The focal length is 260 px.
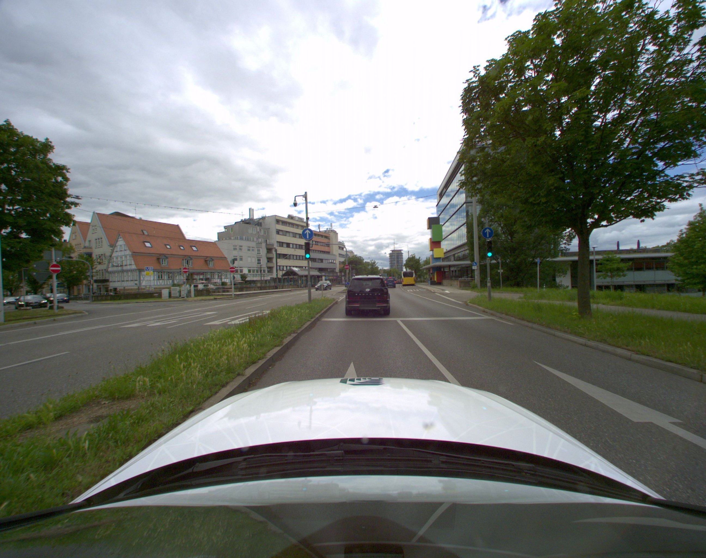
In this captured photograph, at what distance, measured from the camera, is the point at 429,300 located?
18493 mm

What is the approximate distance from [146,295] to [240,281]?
31942 millimetres

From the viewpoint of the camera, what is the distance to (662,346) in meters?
4.69

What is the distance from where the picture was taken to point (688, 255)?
23.3 meters

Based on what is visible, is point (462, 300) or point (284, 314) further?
point (462, 300)

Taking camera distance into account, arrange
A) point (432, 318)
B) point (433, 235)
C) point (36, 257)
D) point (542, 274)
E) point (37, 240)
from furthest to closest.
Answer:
point (433, 235) → point (542, 274) → point (36, 257) → point (37, 240) → point (432, 318)

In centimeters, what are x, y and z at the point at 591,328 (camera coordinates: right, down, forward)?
(560, 121, 635)

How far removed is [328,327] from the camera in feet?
27.5

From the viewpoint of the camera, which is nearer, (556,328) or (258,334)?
(258,334)

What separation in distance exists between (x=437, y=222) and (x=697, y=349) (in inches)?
1773

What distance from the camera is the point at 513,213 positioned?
9.00 metres

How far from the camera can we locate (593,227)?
7.63 m

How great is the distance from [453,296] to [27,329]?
2318 cm

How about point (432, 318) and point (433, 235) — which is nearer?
point (432, 318)

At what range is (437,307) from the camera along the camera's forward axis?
13.6 metres

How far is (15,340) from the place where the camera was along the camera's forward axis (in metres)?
7.74

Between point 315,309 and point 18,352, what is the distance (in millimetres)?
7748

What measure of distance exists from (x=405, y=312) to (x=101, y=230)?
69.2 m

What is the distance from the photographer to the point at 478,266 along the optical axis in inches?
1068

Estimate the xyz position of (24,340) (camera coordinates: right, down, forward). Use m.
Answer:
(-9.92, 1.84, 7.87)

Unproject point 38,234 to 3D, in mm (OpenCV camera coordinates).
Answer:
(-20448, -2674, 16898)

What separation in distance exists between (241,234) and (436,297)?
68446 millimetres

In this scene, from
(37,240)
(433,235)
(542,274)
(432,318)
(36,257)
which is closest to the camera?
(432,318)
